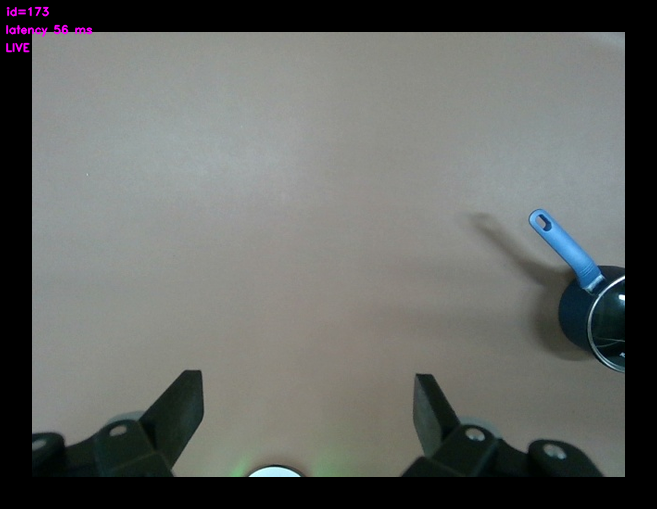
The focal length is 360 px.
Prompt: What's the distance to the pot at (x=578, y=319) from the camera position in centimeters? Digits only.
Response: 58.9

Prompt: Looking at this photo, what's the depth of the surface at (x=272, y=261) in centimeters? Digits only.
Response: 64.7

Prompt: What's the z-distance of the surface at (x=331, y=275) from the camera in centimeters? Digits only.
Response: 64.8

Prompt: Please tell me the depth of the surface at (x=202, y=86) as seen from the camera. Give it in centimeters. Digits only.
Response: 60.7

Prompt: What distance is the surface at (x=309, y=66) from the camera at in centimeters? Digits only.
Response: 59.9

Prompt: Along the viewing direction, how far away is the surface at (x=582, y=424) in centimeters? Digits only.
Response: 67.8

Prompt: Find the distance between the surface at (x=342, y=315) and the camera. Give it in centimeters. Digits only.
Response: 65.8

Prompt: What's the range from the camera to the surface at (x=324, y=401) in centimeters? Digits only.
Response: 68.2

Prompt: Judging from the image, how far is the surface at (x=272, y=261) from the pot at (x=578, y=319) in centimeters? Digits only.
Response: 52.7

